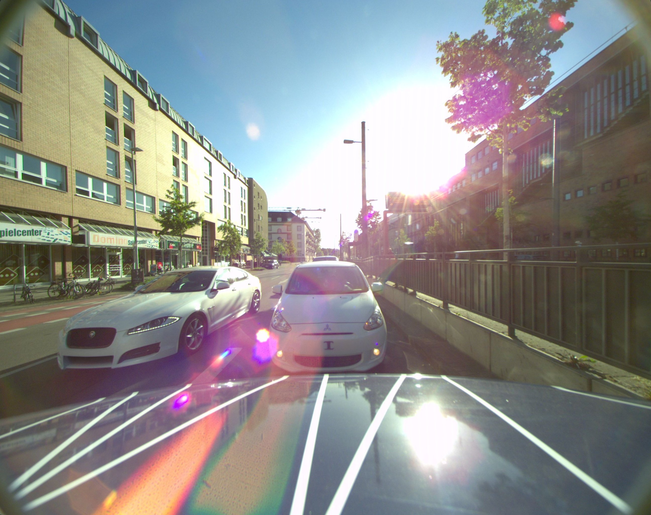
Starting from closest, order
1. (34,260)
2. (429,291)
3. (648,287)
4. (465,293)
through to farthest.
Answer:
(465,293)
(429,291)
(648,287)
(34,260)

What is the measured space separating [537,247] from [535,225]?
2876 mm

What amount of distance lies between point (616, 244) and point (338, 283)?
1247 inches

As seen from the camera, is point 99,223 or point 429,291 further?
point 99,223

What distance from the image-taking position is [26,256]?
45.4 ft

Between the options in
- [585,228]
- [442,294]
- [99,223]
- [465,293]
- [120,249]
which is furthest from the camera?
[585,228]

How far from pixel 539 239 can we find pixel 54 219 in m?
52.3

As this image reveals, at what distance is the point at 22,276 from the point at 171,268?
41.8 feet

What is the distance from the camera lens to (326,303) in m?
3.53

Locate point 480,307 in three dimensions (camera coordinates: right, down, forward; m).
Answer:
(1.99, 0.62, 2.96)

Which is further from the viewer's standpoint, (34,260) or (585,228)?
(585,228)

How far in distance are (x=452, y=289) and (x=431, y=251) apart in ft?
199

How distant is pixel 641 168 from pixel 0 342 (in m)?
38.6

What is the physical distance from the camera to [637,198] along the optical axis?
1987 cm

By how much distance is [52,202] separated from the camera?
14.5 meters

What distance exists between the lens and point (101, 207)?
1761 cm

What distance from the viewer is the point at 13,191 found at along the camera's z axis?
41.8 ft

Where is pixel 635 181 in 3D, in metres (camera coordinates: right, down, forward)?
(28.94, -7.33, 21.42)

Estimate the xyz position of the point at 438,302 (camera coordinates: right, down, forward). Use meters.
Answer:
(2.03, 0.76, 4.17)

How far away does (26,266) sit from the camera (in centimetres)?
1386

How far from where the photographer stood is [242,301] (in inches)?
229

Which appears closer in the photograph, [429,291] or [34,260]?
[429,291]

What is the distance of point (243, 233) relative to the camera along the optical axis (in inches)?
1866
